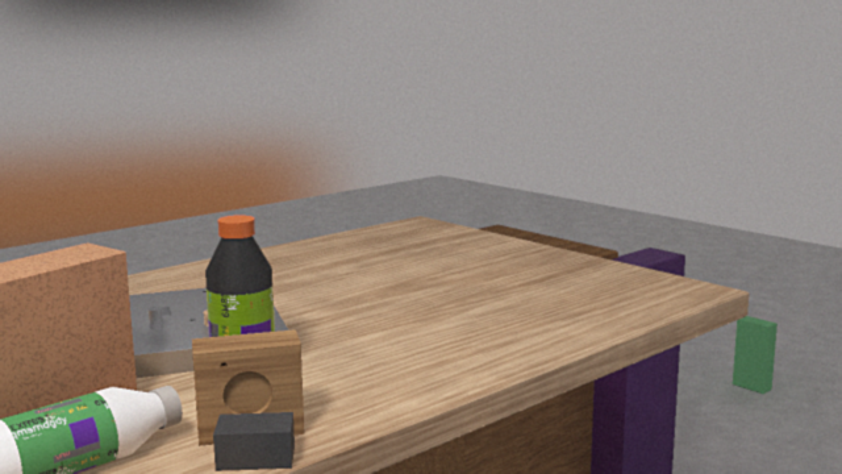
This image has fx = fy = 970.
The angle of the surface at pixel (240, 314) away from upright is 0 deg.
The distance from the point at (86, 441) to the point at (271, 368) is 0.138 metres.
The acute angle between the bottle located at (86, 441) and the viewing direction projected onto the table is 47 deg.
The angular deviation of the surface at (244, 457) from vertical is 0 deg.
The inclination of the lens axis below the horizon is 14 deg.
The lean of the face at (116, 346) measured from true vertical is 0 deg.
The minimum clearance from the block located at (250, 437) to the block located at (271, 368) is 0.009 metres.
